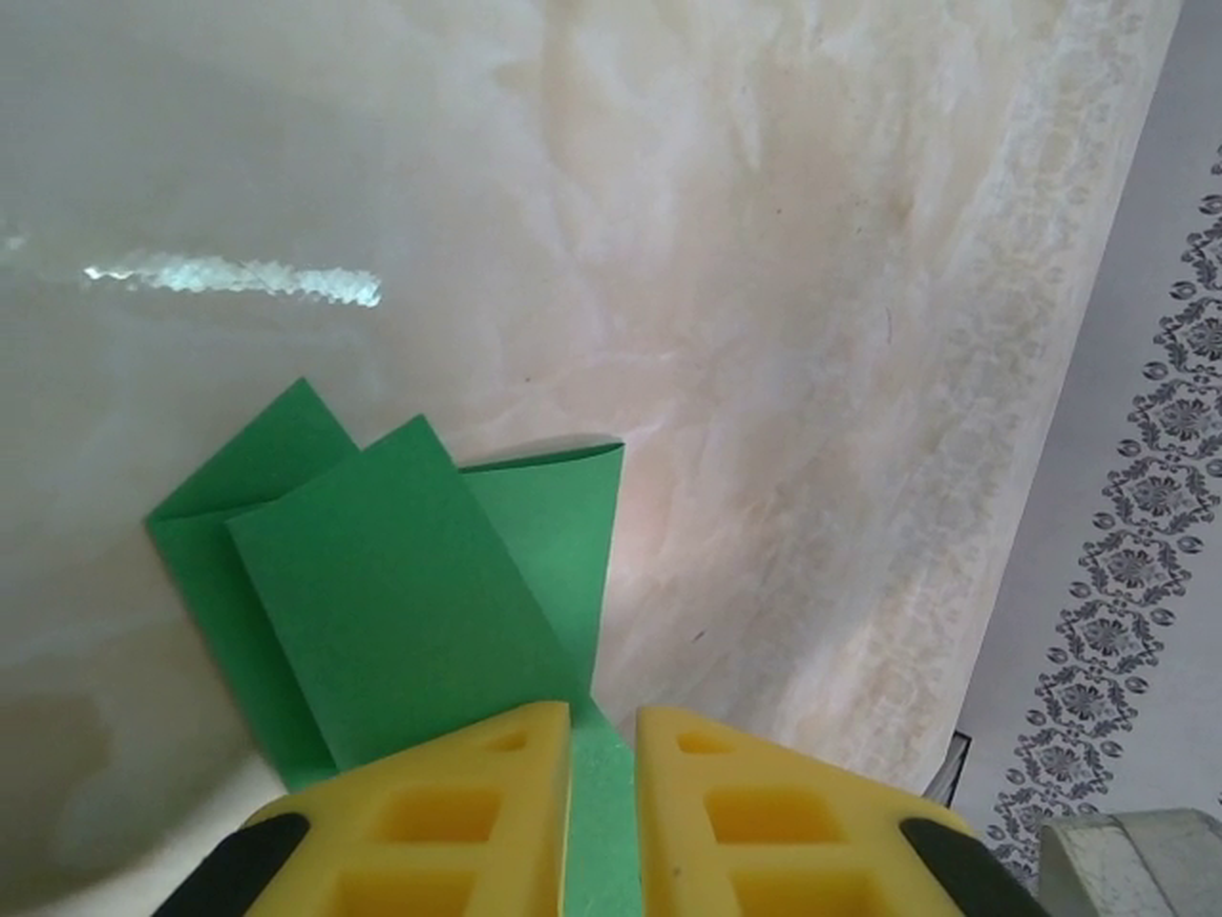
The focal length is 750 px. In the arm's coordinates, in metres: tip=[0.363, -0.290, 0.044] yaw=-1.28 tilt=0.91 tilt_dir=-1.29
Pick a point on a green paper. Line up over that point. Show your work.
Green paper: pixel (401, 593)
Going straight down, the gripper lands at: (583, 726)
Offset right in the picture ≈ -0.013 m
Offset up in the picture ≈ 0.020 m
Picture right, in the arm's axes = (cos(yaw), sin(yaw)) = (cos(-1.28), sin(-1.28)) = (0.287, -0.958)
Picture up, in the arm's axes = (-sin(yaw), cos(yaw)) = (0.958, 0.287)
Move = offset right × picture right + offset up × picture up = -0.013 × (0.287, -0.958) + 0.020 × (0.958, 0.287) = (0.015, 0.018) m
Target = tip + move = (0.363, -0.290) + (0.015, 0.018) = (0.378, -0.272) m
Length of the move = √(0.015² + 0.018²) = 0.023 m
Lined up before moving (within 0.02 m)? 0.023 ≥ 0.02, so no
